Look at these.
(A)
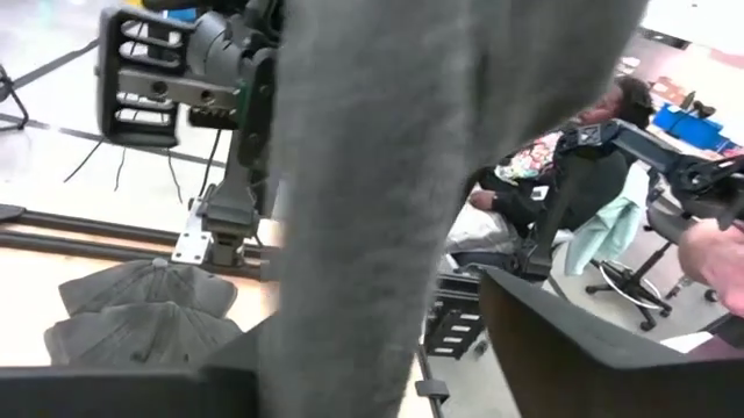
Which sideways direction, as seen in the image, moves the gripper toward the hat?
Left.
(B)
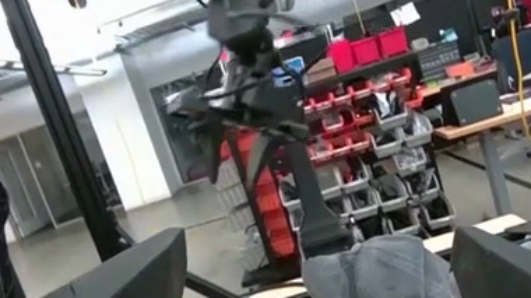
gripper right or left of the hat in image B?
Left.
